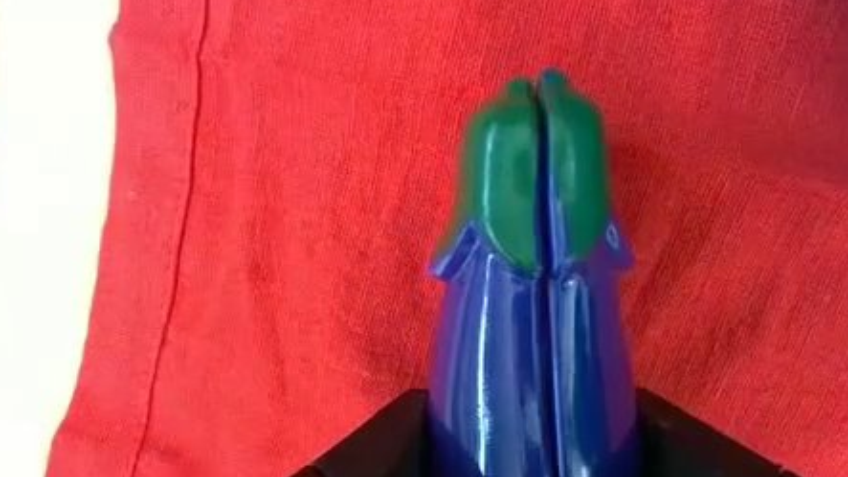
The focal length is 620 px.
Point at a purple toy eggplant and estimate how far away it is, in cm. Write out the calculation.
Pixel: (536, 401)
Edges: (435, 344), (626, 344)
Size in the image = 626 − 435 = 191 px
Actual size ≈ 2.7 cm
Depth = focal length × actual size ÷ size in the image = 620 × 2.7 ÷ 191 = 8.8 cm
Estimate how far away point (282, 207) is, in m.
0.103
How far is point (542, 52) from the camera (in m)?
0.095
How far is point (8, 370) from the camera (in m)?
0.116
